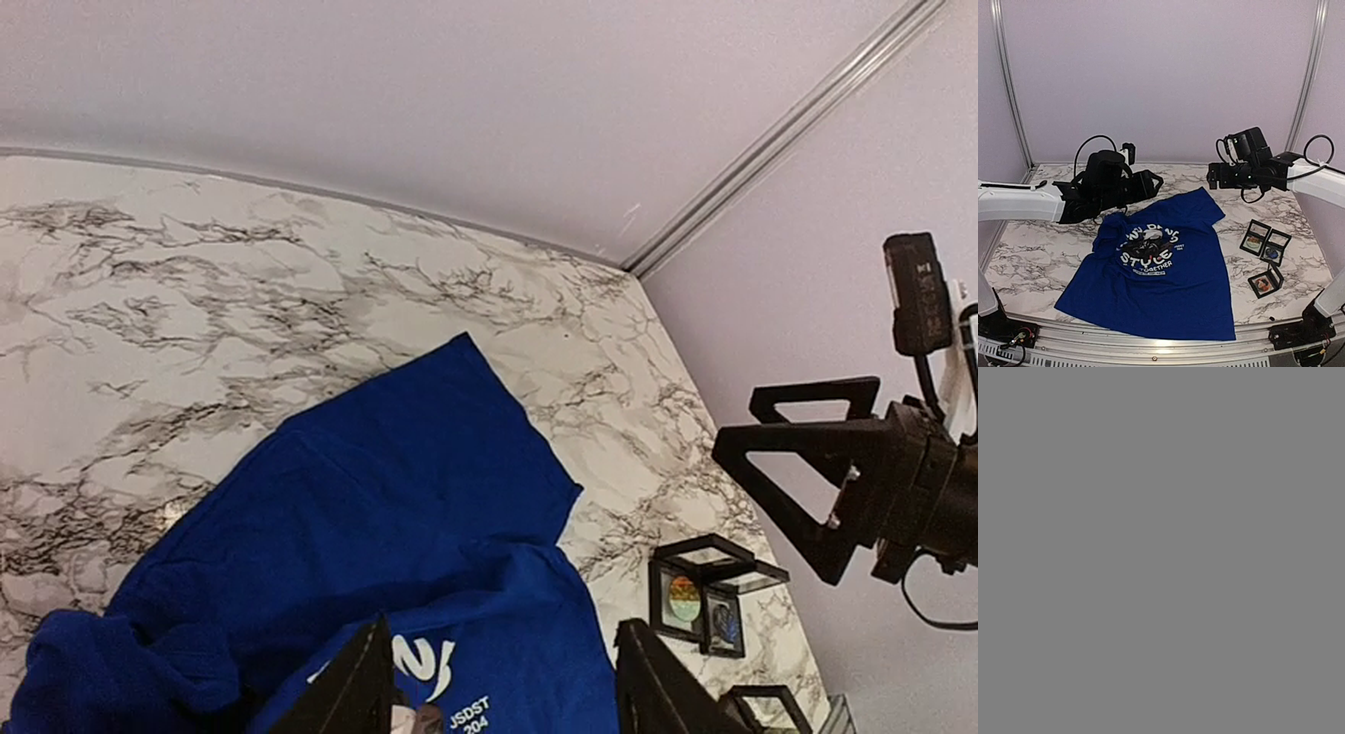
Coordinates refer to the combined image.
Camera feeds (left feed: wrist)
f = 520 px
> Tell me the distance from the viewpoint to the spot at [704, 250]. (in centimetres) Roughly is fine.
About 73cm.
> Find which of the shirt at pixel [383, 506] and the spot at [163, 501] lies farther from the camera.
The shirt at pixel [383, 506].
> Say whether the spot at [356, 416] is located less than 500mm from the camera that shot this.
Yes.
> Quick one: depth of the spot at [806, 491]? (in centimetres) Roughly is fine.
About 60cm.
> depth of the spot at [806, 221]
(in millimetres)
About 605mm.
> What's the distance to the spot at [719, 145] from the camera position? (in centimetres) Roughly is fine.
About 61cm.
